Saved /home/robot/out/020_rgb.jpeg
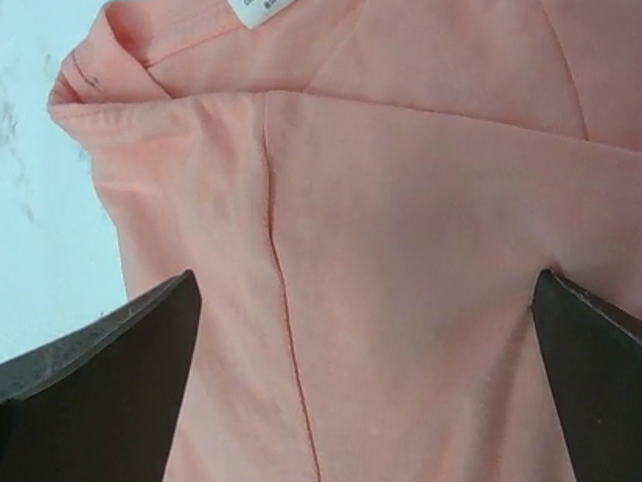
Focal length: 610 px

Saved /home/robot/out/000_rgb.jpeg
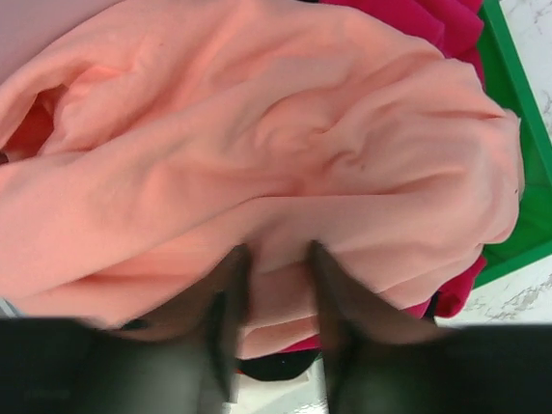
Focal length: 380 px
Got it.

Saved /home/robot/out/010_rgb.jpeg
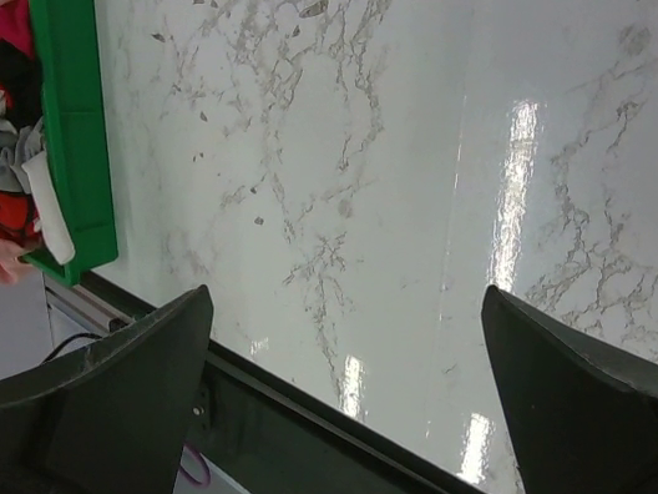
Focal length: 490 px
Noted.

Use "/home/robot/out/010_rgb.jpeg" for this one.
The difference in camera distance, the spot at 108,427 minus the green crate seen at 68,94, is -39.4 centimeters.
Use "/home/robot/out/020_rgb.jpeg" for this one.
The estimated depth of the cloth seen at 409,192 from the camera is 15.9 centimeters.
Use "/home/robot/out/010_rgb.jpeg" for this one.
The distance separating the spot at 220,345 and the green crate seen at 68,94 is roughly 28.9 centimeters.
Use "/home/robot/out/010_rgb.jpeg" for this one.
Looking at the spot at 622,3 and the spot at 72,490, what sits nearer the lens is the spot at 72,490.
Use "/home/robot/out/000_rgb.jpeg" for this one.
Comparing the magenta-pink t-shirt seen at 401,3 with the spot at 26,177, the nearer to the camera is the spot at 26,177.
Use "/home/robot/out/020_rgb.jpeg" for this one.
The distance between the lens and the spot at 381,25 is 16.3 centimeters.
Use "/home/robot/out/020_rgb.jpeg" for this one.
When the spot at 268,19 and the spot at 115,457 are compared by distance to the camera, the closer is the spot at 115,457.
